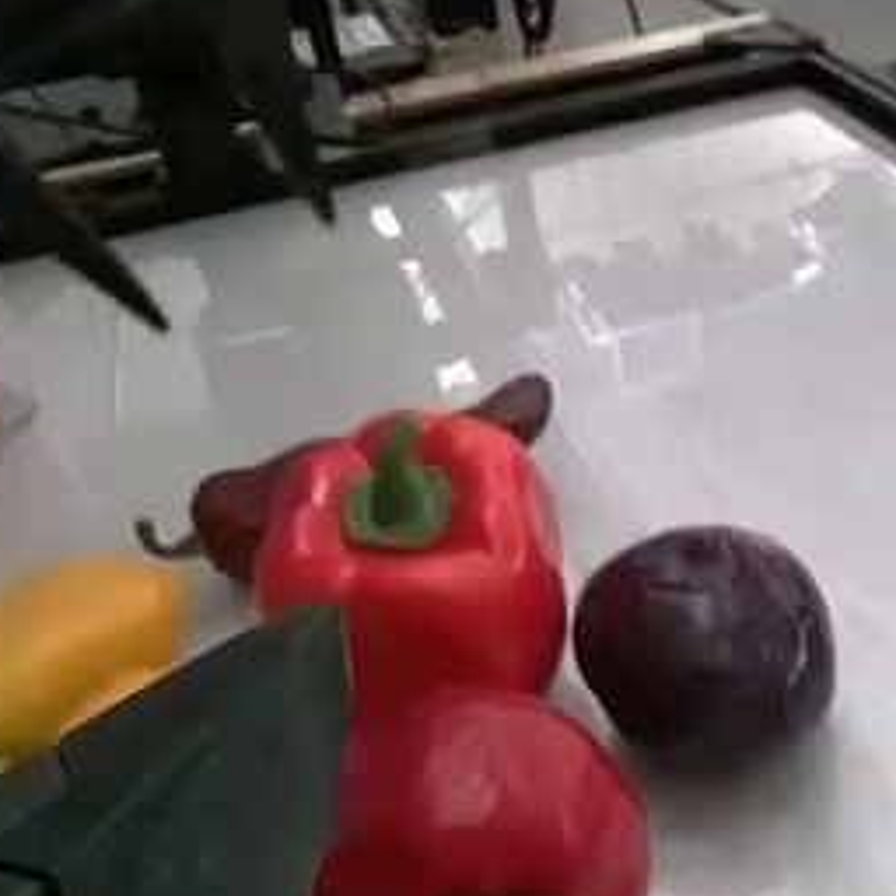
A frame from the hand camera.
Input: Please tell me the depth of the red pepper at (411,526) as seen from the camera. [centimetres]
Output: Approx. 27 cm.
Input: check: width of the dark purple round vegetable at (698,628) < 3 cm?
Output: No.
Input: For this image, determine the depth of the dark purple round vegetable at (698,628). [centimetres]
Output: Approx. 26 cm.
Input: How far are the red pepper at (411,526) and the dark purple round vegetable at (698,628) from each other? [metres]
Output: Approx. 0.07 m.
